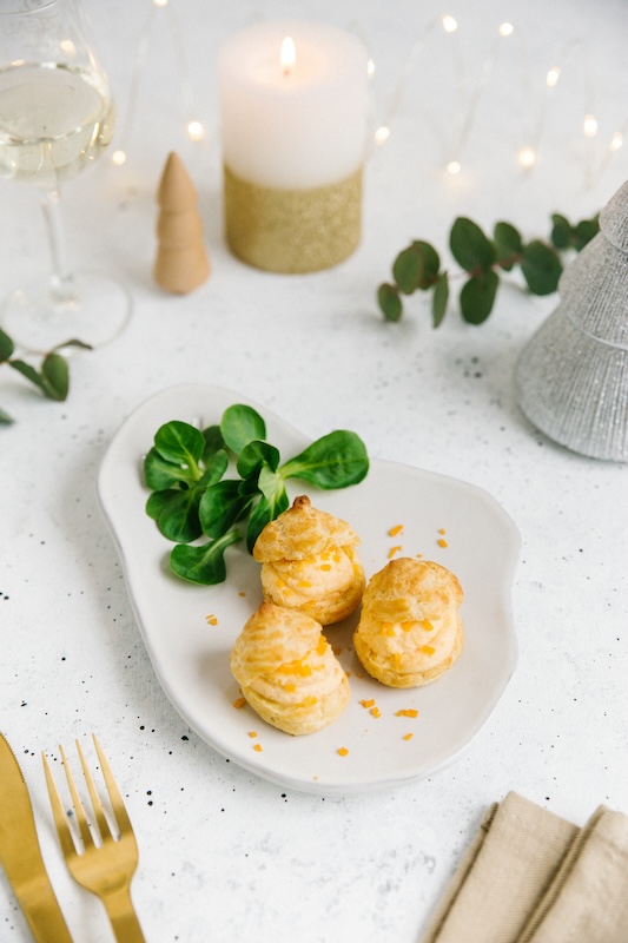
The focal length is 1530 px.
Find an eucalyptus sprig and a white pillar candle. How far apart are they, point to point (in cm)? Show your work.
Eucalyptus sprig: pixel (481, 265), depth: about 68.4 cm
White pillar candle: pixel (291, 138), depth: about 66.1 cm
Difference in the image plane: about 9.9 cm
Depth difference = 68.4 - 66.1 = 2.3 cm
Distance = sqrt(difference in the image plane^2 + depth difference^2) = sqrt(9.9^2 + 2.3^2) = 10.2 cm
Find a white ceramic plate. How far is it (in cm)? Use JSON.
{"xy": [239, 598], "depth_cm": 57.1}
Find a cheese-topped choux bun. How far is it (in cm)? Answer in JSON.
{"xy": [310, 562], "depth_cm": 54.7}
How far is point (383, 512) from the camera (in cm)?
59.6
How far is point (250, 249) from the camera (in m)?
0.707
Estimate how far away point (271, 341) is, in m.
0.681
